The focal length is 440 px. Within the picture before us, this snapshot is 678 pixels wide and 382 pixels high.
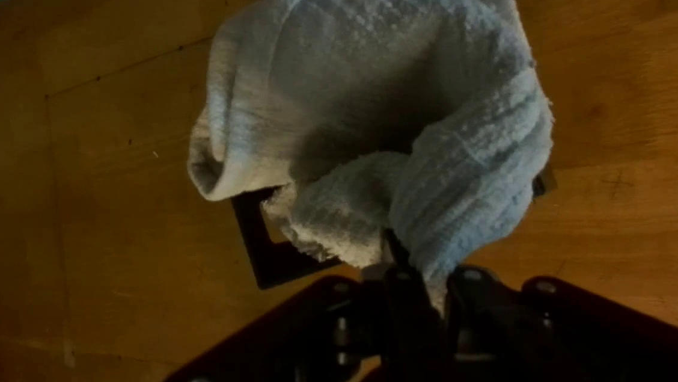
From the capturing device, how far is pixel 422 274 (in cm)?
13.2

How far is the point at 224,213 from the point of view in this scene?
0.398 m

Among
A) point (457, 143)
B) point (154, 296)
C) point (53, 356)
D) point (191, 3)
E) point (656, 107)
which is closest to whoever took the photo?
point (457, 143)

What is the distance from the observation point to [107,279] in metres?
0.479

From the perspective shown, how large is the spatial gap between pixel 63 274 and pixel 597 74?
0.568m

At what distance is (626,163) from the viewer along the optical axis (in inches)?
10.05

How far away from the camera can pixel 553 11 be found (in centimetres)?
27.0

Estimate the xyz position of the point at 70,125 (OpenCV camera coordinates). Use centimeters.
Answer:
(-31.1, -7.6, 50.6)

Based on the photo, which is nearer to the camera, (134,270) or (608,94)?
(608,94)

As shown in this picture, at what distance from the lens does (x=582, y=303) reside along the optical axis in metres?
0.113

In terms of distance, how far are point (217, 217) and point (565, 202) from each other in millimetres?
283

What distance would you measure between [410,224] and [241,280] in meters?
0.286

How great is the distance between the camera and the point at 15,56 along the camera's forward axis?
1.844 ft

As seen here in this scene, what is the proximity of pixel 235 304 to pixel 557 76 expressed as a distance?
31.1 centimetres

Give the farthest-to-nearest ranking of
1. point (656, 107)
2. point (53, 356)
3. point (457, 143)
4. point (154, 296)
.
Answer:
point (53, 356) → point (154, 296) → point (656, 107) → point (457, 143)

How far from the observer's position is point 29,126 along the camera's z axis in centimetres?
54.8

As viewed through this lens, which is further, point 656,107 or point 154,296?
point 154,296

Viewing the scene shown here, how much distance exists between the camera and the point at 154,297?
0.446 m

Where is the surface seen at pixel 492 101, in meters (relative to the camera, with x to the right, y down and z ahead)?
(0.045, -0.027, 0.132)

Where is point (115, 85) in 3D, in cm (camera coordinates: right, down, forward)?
(-23.8, -11.2, 46.7)

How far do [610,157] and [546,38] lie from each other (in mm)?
81

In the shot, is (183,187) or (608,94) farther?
(183,187)

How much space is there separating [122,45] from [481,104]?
0.441 m
